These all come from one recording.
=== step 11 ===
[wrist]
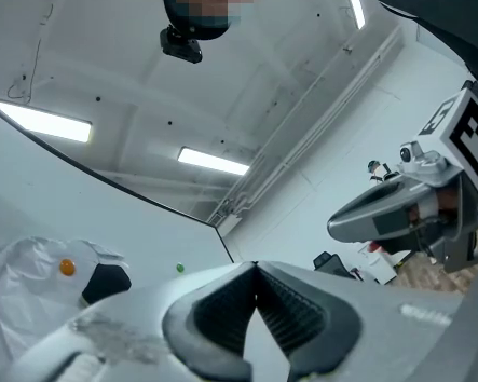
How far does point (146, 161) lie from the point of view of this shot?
2.55 m.
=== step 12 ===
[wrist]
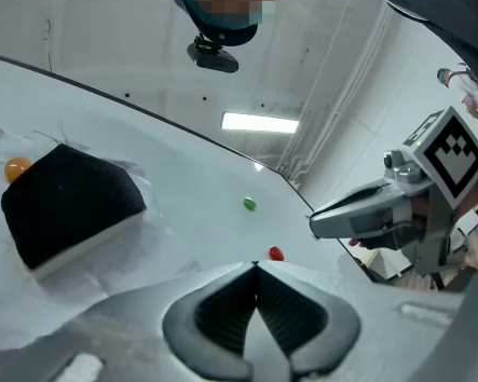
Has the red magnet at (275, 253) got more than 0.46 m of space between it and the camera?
No.
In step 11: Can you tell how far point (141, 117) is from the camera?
2.02 m.
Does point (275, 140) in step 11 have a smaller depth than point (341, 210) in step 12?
No.
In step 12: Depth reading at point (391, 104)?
1.83 m.
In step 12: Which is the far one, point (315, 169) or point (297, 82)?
Point (315, 169).
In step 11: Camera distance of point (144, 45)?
1.36 m.
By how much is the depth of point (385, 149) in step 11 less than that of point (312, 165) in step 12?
1.16 m.
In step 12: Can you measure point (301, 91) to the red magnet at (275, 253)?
3.44 m.
